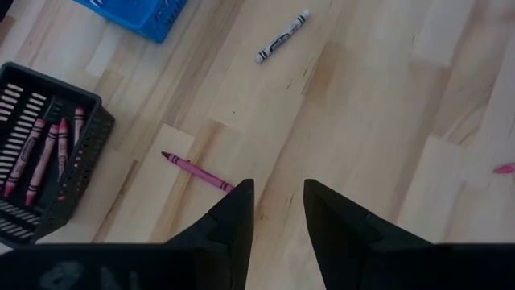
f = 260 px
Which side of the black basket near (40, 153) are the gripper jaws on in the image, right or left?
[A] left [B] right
B
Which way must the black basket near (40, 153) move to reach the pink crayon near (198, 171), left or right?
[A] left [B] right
B
